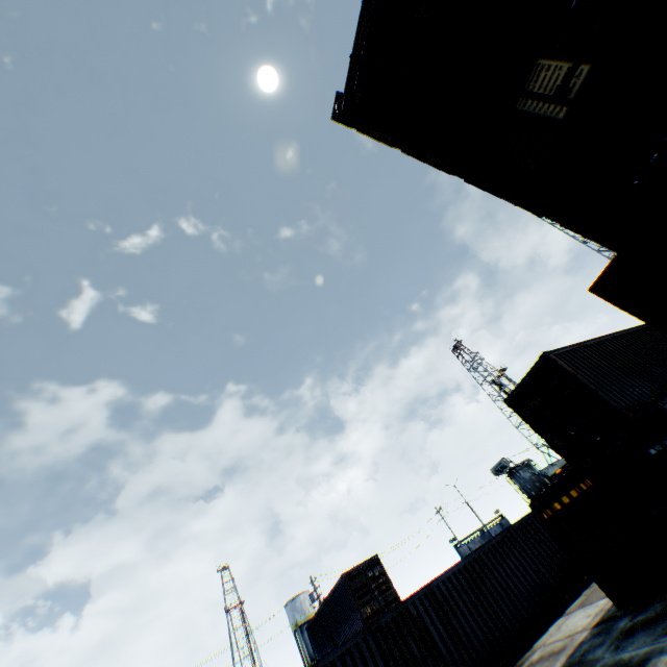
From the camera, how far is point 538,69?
5.93ft

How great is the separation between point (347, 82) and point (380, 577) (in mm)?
23955

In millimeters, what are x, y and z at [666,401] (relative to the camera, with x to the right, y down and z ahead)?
(7995, 1639, 8008)

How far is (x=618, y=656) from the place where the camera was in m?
6.92

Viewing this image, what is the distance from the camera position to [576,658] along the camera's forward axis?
8.14 metres

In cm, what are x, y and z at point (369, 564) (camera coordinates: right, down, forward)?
(219, 1405, 2030)

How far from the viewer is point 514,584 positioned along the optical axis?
12.8 meters

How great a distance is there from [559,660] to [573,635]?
1355mm

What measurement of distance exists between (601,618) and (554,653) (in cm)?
164

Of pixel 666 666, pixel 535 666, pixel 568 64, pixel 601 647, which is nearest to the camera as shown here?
pixel 568 64

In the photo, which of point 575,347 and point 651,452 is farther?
point 575,347

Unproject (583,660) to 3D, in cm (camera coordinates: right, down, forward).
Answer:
(586, 767, 782)

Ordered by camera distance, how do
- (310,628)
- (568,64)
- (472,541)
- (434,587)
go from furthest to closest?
(472,541), (310,628), (434,587), (568,64)

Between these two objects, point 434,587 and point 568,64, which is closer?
point 568,64

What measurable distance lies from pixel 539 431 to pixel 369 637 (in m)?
8.80

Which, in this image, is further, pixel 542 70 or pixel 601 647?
pixel 601 647

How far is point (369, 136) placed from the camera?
296 centimetres

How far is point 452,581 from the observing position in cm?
1238

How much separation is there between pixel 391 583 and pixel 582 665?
564 inches

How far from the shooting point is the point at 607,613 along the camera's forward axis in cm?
942

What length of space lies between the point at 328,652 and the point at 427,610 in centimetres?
369

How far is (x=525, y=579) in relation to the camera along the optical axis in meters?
13.0

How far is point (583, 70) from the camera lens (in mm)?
1641
